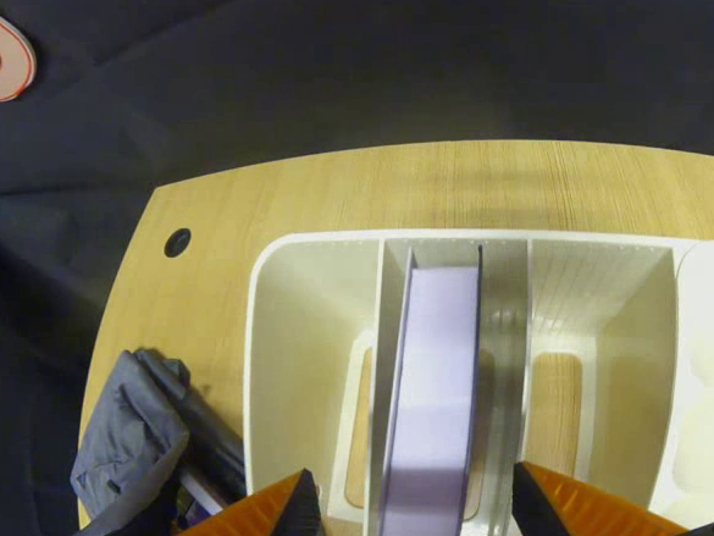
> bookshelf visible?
Yes.
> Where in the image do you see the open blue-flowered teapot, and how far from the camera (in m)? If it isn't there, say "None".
None
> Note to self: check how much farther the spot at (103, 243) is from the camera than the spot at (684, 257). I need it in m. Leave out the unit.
0.535
